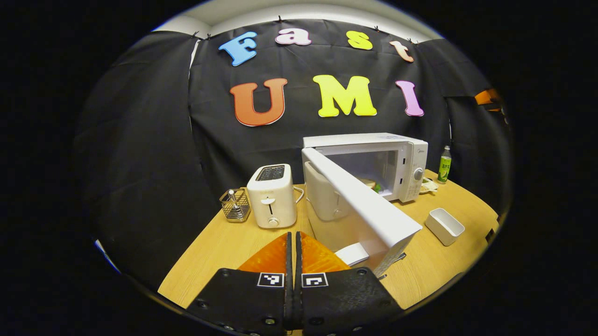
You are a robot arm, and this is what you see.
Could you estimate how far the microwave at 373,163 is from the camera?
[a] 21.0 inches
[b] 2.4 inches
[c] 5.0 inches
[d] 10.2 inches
a
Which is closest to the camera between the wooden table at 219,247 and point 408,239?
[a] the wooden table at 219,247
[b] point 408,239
b
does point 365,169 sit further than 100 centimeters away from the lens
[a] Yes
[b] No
b
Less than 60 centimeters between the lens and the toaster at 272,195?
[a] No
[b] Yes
b
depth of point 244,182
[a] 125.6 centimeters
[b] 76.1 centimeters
b
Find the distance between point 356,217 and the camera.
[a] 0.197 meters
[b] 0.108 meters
b
